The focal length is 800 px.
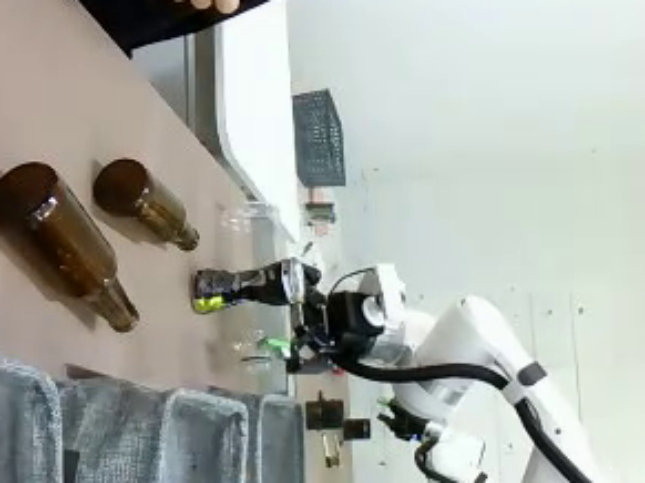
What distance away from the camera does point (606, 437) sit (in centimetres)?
344.2

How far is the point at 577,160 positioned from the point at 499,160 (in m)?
0.38

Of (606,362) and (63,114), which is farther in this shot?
(606,362)

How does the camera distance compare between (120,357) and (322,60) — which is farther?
(322,60)

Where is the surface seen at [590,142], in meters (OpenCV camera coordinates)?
(1.245, -0.473, 3.588)

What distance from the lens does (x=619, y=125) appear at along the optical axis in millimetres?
3409

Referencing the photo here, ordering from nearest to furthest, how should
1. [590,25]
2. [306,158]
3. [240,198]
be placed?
[240,198] < [306,158] < [590,25]

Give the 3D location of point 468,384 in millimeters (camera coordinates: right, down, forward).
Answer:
(196, 185, 1044)

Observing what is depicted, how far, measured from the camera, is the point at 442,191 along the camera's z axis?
3882 mm

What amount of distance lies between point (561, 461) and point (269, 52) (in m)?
1.10

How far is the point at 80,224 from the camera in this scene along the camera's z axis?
1.797ft

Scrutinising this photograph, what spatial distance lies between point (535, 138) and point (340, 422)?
1778mm

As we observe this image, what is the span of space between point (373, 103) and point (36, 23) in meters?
2.90

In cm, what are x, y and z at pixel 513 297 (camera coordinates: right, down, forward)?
(89.7, 25.0, 370.1)

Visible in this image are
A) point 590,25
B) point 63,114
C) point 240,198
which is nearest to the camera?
point 63,114

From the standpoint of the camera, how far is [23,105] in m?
0.57

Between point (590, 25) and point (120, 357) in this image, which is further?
point (590, 25)

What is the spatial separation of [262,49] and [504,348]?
88.5 cm

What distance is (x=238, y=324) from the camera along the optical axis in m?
1.14

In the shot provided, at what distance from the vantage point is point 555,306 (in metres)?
3.64

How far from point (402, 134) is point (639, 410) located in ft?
5.45

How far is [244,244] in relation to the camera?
1.22 metres

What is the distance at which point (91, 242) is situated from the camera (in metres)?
0.57
